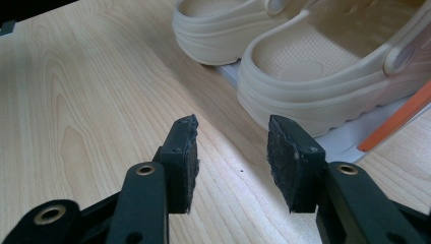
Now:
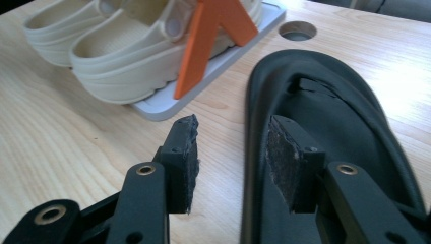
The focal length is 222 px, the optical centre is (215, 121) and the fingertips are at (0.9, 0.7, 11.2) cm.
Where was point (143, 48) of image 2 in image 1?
[354, 79]
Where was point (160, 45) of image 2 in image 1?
[371, 77]
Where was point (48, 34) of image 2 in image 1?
[201, 25]
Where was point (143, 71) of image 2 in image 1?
[337, 108]
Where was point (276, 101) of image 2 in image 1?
out of view
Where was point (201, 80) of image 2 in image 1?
[396, 131]
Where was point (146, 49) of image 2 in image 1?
[356, 80]
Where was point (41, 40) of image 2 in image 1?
[190, 30]
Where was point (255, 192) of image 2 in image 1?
out of view
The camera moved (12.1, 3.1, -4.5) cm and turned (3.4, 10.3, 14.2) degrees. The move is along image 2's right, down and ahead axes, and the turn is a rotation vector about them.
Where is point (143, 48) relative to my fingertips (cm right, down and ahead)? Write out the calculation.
In image 1: (354, 79)
Lens distortion: small
With the camera's turn undone = (354, 79) rotated by (-3.4, -10.3, -14.2) degrees = (291, 70)
Parallax in x = 291 - 143 = 148 px
Pixels from centre = 291 - 215 = 76 px
Depth = (focal length × move right - pixels from centre × move ahead) / parallax = (222 × 12.1 - 76 × (-4.5)) / 148 = (2686.2 - (-342)) / 148 = 3028.2 / 148 = 20.5 cm
Right of the camera = (x - centre x) × depth / focal length = (143 - 215) × 20.5 / 222 = -6.6 cm
Down from the camera = (y - centre y) × depth / focal length = (48 - 121) × 20.5 / 222 = -6.7 cm
Offset = (right, down, depth) - fingertips = (-6.6, -6.7, 20.5) - (0.9, 0.7, 11.2) = (-7.5, -7.4, 9.3) cm
Between the fingers? no
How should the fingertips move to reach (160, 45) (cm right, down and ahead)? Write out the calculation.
In image 1: (371, 77)
Lens distortion: small
With the camera's turn undone = (371, 77) rotated by (-3.4, -10.3, -14.2) degrees = (305, 66)
Parallax in x = 305 - 160 = 145 px
Pixels from centre = 305 - 215 = 90 px
Depth = (focal length × move right - pixels from centre × move ahead) / parallax = (222 × 12.1 - 90 × (-4.5)) / 145 = (2686.2 - (-405)) / 145 = 3091.2 / 145 = 21.3 cm
Right of the camera = (x - centre x) × depth / focal length = (160 - 215) × 21.3 / 222 = -5.3 cm
Down from the camera = (y - centre y) × depth / focal length = (45 - 121) × 21.3 / 222 = -7.3 cm
Offset = (right, down, depth) - fingertips = (-5.3, -7.3, 21.3) - (0.9, 0.7, 11.2) = (-6.2, -8.0, 10.1) cm
Between the fingers? no
